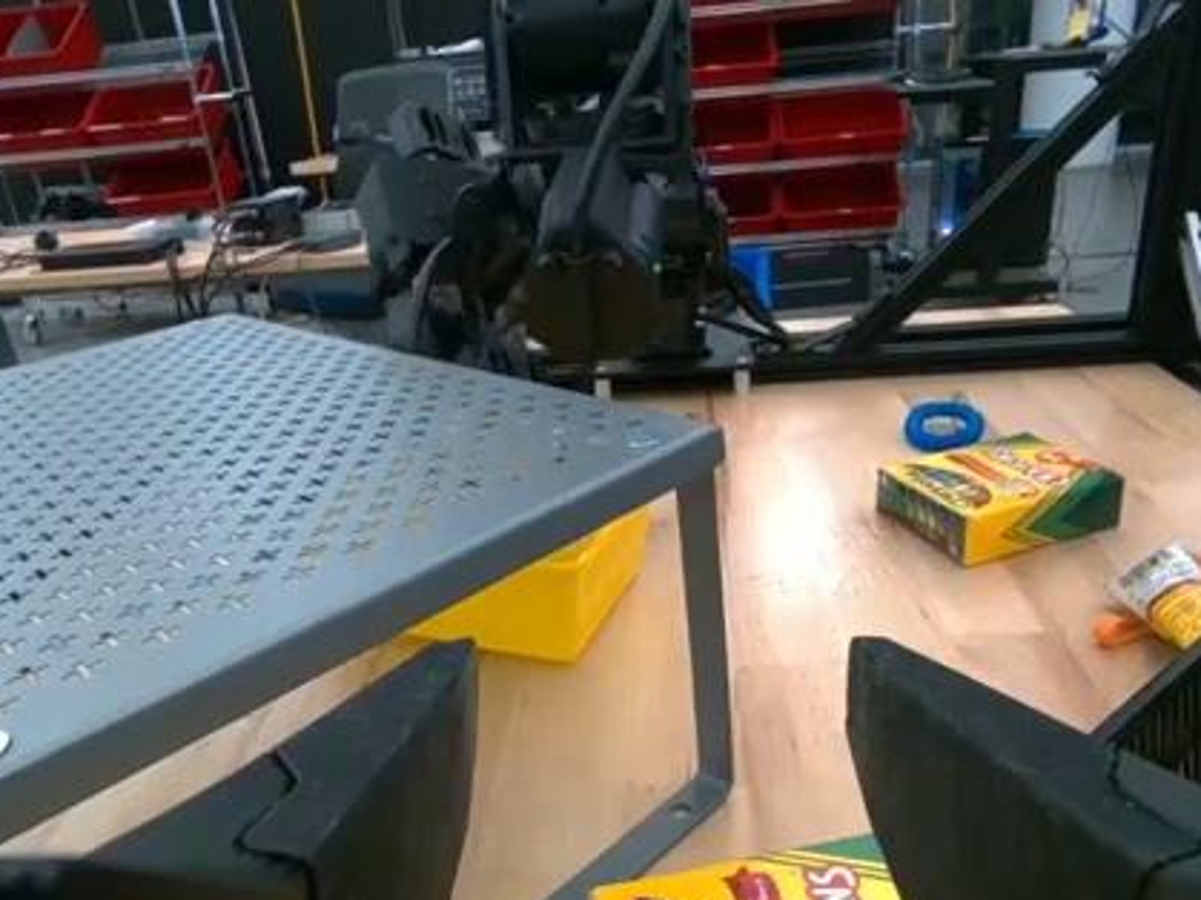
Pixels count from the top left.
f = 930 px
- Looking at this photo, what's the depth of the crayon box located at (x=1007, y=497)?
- ~454 millimetres
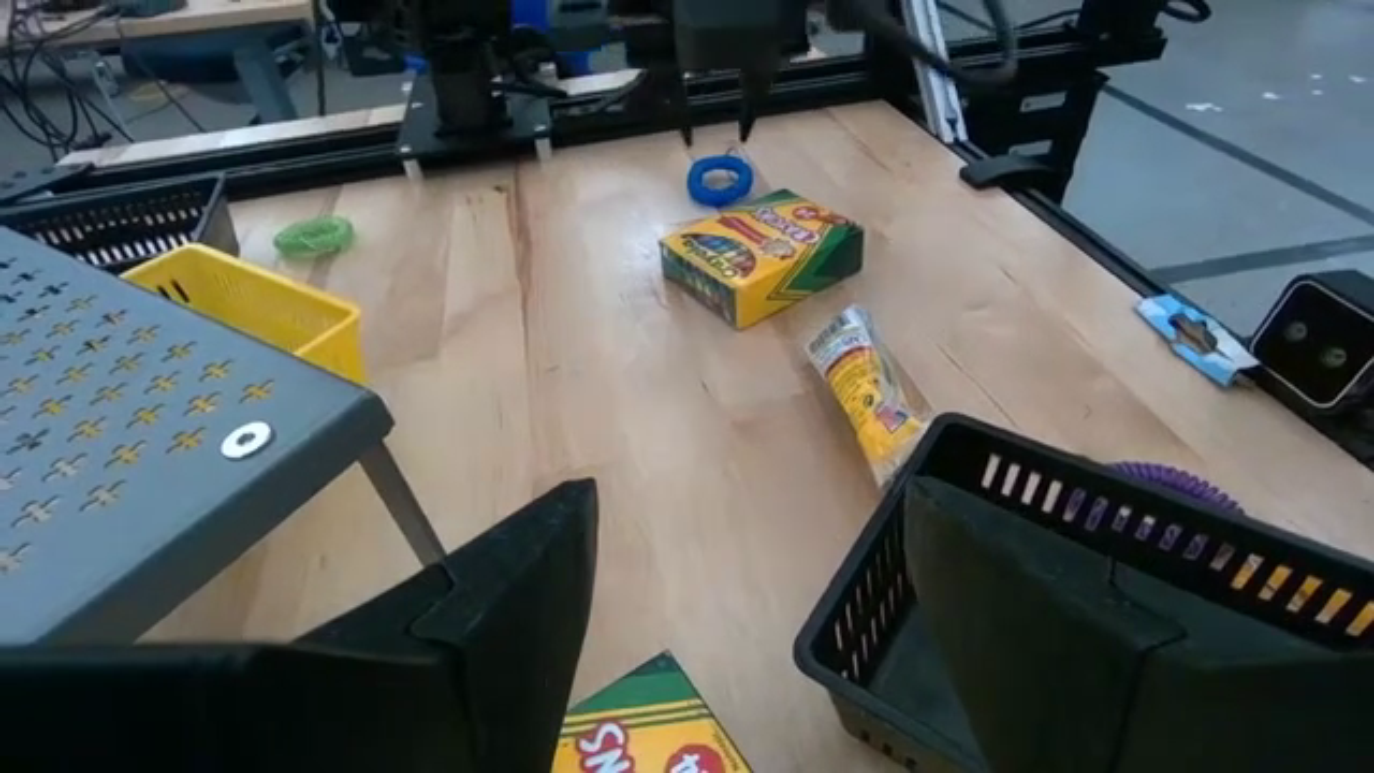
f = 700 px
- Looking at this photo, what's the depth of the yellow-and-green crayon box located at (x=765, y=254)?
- ~386 millimetres
